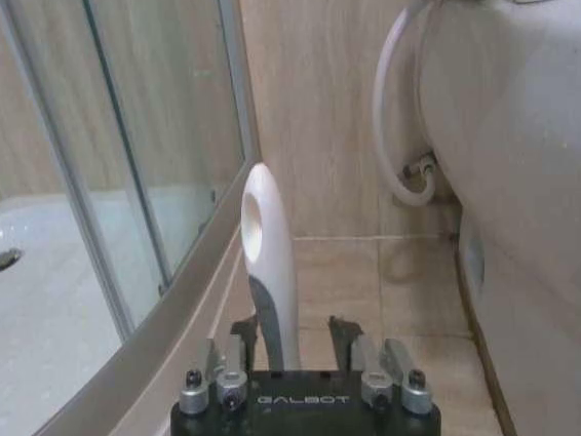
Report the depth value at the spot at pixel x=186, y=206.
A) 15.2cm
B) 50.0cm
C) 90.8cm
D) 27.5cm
B

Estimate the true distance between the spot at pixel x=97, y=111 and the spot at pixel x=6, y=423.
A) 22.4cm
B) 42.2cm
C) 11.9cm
B

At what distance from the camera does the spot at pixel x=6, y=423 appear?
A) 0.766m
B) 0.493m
B

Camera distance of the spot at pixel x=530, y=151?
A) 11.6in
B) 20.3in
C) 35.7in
A

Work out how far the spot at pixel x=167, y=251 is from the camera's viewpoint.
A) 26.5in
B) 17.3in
B

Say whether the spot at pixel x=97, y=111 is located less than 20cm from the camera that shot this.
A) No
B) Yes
A

